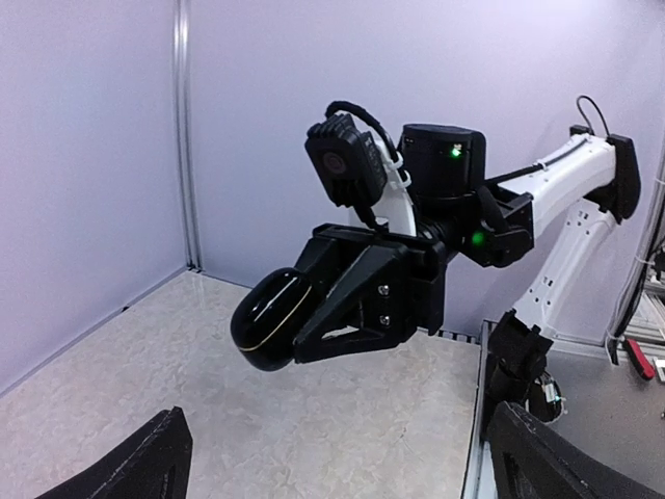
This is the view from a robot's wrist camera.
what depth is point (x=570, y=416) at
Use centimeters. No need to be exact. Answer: 46 cm.
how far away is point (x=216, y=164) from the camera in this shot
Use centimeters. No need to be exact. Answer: That's 81 cm.
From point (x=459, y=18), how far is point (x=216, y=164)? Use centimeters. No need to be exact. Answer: Roughly 60 cm.
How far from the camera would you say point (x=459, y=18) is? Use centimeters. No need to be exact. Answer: It's roughly 52 cm from the lens.
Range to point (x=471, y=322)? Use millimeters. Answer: Depth: 734 mm.
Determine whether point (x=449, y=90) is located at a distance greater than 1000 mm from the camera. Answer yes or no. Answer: No
